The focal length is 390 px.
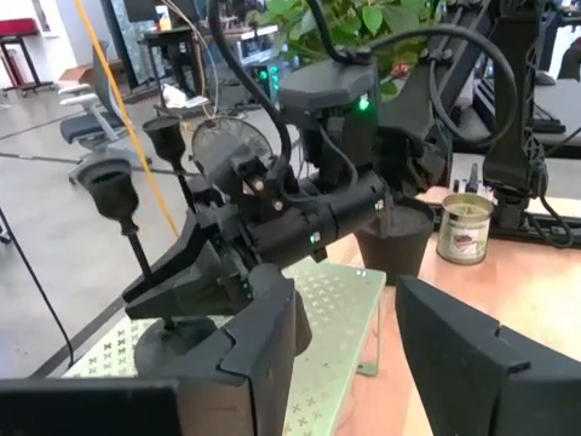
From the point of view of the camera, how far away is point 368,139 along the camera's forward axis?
10.61 inches

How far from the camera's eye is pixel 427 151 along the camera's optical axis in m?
0.308

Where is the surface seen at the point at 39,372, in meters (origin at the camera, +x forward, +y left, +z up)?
(1.551, 0.980, -0.604)

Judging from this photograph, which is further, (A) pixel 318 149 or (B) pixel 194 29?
(B) pixel 194 29

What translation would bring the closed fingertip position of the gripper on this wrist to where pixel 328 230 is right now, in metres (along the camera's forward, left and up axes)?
(0.177, -0.014, 0.011)

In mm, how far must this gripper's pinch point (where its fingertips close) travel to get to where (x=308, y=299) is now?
260

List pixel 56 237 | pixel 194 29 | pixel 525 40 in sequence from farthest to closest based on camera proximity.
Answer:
pixel 194 29 > pixel 56 237 > pixel 525 40

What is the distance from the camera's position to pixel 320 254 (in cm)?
30.2

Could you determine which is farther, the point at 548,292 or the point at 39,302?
the point at 39,302

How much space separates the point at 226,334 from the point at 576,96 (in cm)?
137.9

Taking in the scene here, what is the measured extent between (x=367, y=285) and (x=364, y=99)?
0.186 meters

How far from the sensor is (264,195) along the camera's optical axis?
0.835 feet

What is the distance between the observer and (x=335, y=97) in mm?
239

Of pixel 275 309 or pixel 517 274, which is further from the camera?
pixel 517 274

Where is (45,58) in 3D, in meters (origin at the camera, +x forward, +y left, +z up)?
(5.386, 3.300, 2.148)

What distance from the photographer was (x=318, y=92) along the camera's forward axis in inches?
9.44

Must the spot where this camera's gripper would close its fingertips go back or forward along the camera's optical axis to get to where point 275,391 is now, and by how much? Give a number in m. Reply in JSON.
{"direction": "back", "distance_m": 0.033}

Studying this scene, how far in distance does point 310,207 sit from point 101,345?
0.224 m

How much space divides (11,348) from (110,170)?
6.176 feet

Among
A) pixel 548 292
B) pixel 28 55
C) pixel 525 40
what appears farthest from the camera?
pixel 28 55

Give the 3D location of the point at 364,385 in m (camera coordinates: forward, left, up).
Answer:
(0.432, -0.084, -0.187)

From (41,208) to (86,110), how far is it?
86.5cm

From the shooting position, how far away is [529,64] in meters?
0.453

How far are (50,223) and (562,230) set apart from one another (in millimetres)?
2874

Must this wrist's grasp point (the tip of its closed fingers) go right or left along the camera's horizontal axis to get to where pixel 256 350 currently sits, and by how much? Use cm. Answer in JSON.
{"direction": "left", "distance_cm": 2.0}

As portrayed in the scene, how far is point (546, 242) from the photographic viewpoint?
0.622 meters

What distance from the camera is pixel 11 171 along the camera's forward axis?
3569 mm
